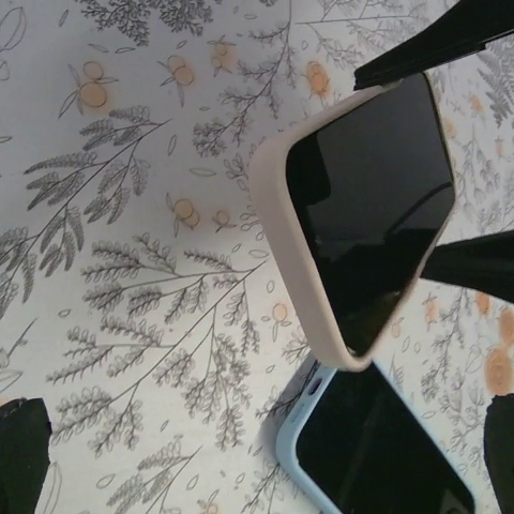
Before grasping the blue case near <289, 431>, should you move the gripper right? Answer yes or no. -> yes
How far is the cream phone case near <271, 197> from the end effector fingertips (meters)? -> 0.058
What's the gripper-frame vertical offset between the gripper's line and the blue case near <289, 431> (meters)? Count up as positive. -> -0.091
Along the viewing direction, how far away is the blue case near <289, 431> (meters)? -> 0.212
